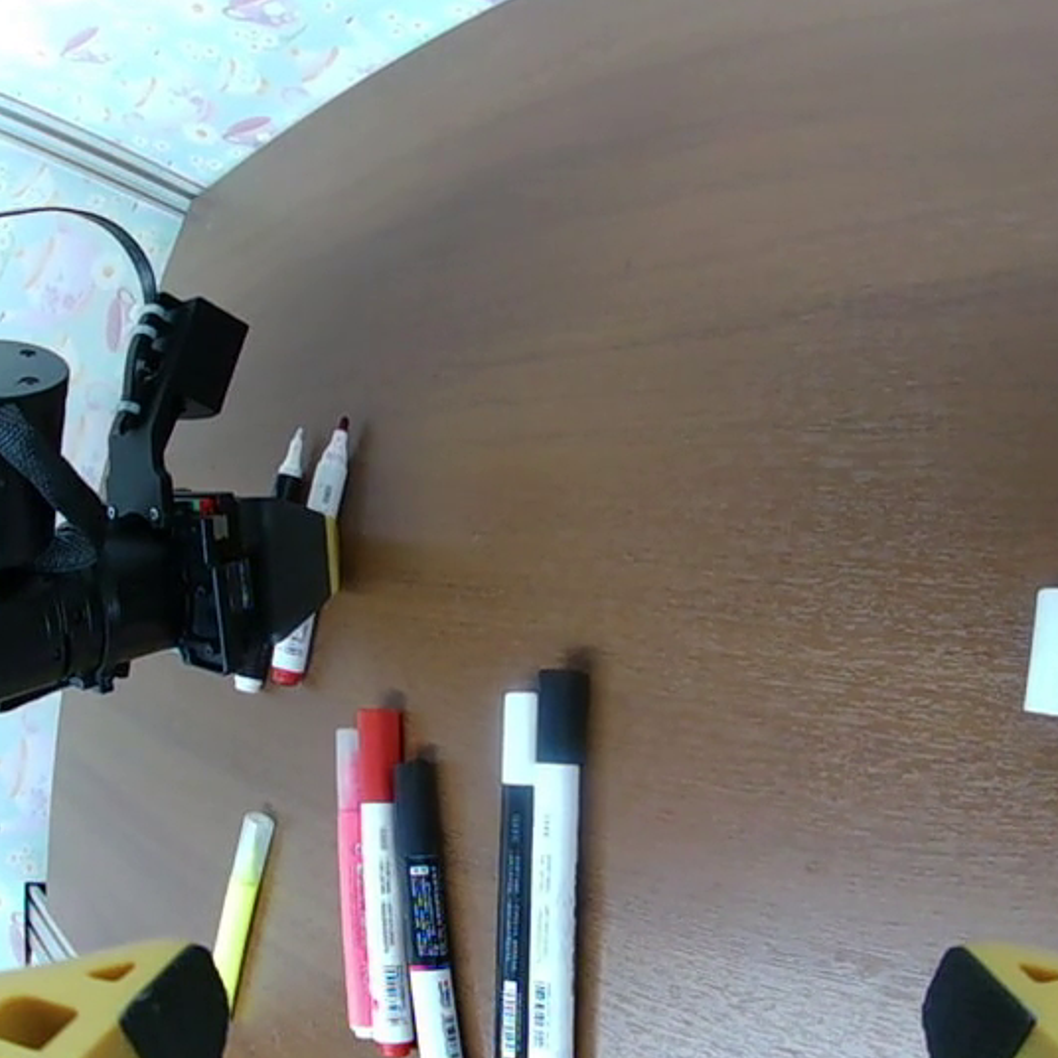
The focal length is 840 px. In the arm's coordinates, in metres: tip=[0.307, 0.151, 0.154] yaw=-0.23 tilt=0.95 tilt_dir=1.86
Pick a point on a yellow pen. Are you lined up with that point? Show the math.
Yellow pen: at (239, 873)
Where the gripper would land if lowered straight down: (914, 882)
Error right in the image ≈ -0.319 m
Error up in the image ≈ -0.010 m
Image right, in the arm's axes = (cos(yaw), sin(yaw)) = (cos(-0.23), sin(-0.23)) = (0.974, -0.228)
Image up, in the arm's axes = (-sin(yaw), cos(yaw)) = (0.228, 0.974)
Move = error right × image right + error up × image up = -0.319 × (0.974, -0.228) + (-0.010) × (0.228, 0.974) = (-0.313, 0.063) m
Target = tip + move = (0.307, 0.151) + (-0.313, 0.063) = (-0.006, 0.214) m
Distance to move = √((-0.313)² + 0.063²) = 0.319 m
Lined up (within 0.02 m)? 0.319 ≥ 0.02, so no
